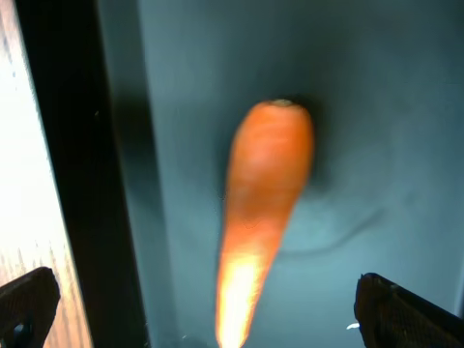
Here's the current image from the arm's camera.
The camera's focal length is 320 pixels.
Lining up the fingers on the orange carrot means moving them 2.5 cm right and 2.9 cm up.
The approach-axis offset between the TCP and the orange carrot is 3.8 cm.
